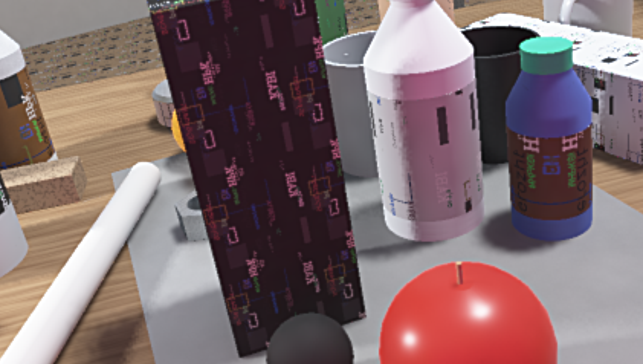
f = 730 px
- Need depth of the box at x=260, y=143 from the camera.
- 35.4 cm or so.
- What's nearer the camera in this picture, the bottle at x=423, y=115 or the surface at x=590, y=66?
- The bottle at x=423, y=115 is closer.
- Please report the distance between the lens and the surface at x=579, y=95.
- About 41.5 cm.
- distance from camera to the surface at x=585, y=204?
- Close to 44.4 cm.
- Which one is farther, camera-wise: the surface at x=393, y=326 or the surface at x=203, y=358?
- The surface at x=203, y=358 is further.
